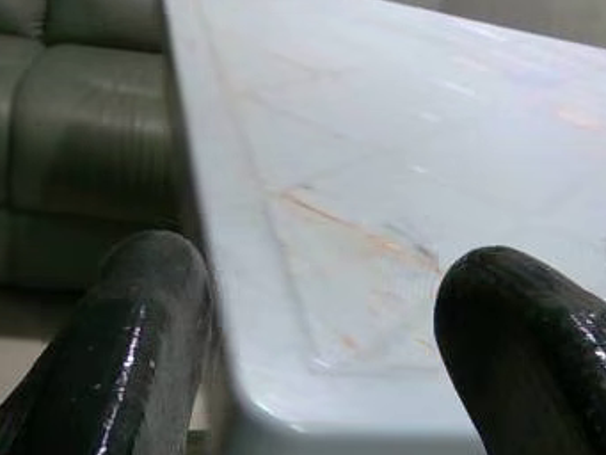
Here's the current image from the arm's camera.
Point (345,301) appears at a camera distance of 30 cm.
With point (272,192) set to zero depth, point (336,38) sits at 34 cm.
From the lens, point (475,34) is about 88 cm away.
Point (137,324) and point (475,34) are 88 cm apart.
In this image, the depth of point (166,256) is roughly 9 cm.
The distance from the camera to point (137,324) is 7 cm.
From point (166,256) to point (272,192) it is 29 cm.
